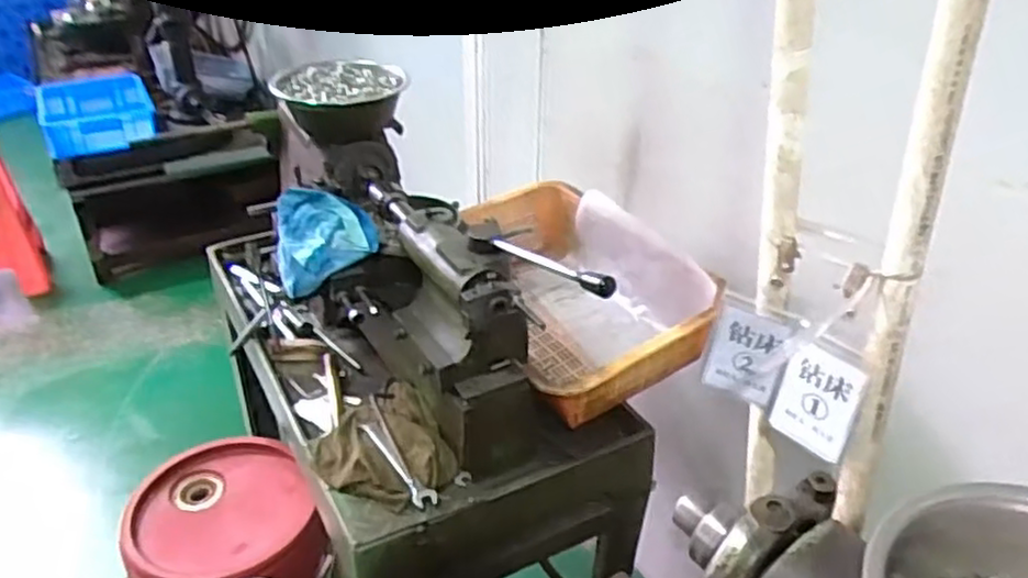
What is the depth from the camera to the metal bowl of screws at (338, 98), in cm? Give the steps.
Edge pixels: (268, 88), (408, 80)
True size parallel to the image plane ≈ 18.2 cm
Size in pixels = √((408 − 268)² + (88 − 80)²) = 140 px
Focal length ≈ 780 px
Distance = focal length × true size / size in pixels = 780 × 18.2 / 140 = 101.4 cm
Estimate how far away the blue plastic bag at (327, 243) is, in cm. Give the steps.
Edge pixels: (307, 187), (307, 297)
True size parallel to the image plane ≈ 12.7 cm
Size in pixels = 297 − 187 = 110 px
Distance = focal length × true size / size in pixels = 780 × 12.7 / 110 = 90.1 cm
